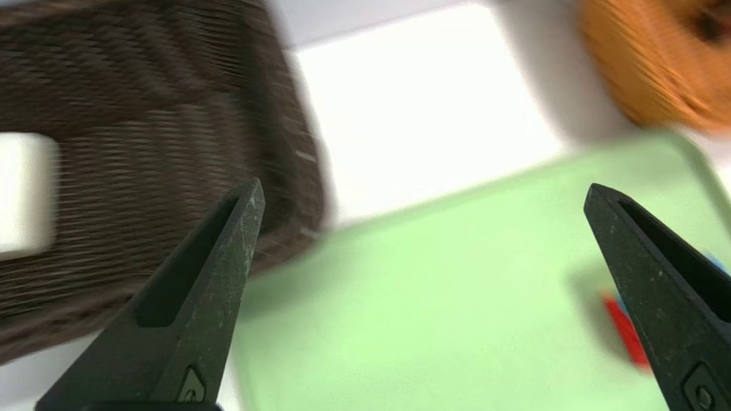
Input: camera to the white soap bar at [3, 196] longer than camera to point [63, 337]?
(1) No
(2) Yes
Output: 2
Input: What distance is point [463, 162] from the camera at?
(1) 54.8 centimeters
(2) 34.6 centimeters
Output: 2
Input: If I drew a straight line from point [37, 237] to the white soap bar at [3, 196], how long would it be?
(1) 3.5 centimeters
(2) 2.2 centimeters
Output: 1
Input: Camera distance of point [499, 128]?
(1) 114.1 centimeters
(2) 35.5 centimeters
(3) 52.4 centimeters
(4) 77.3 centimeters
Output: 2
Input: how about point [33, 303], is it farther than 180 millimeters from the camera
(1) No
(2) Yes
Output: 2
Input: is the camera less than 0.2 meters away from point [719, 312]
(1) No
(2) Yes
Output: 2
